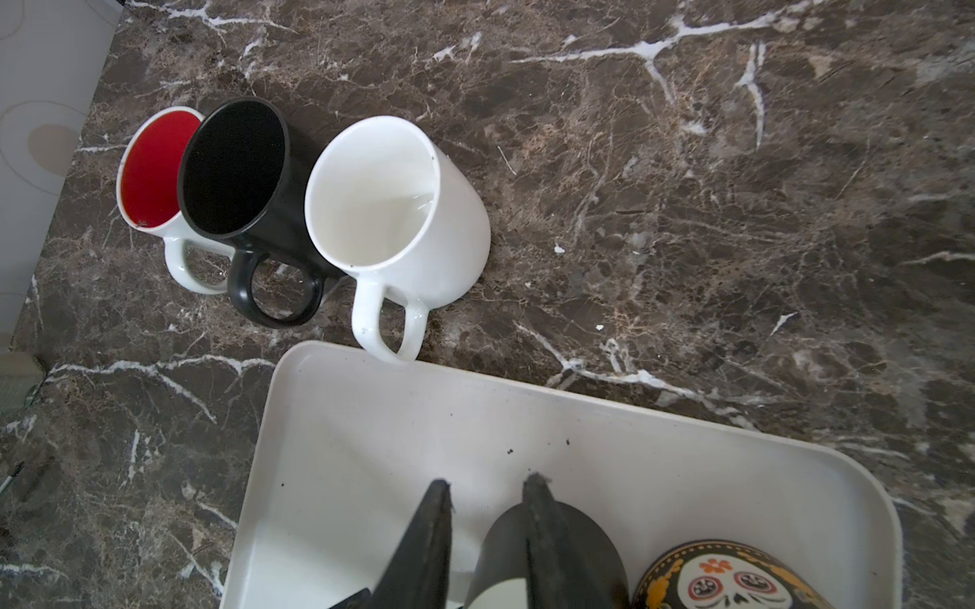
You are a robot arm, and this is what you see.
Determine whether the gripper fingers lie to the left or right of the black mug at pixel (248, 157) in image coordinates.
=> right
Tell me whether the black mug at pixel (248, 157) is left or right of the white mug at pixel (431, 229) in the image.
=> left
